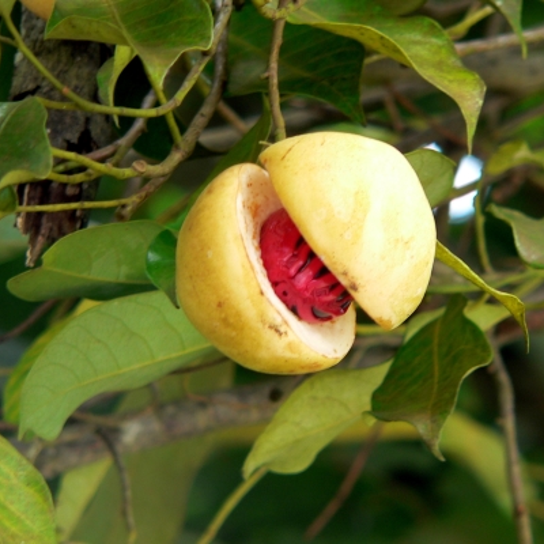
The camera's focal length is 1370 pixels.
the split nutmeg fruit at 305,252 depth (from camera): 38 cm
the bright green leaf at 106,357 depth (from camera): 45 cm
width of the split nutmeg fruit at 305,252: 7 cm
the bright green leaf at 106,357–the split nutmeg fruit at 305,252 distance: 10 cm
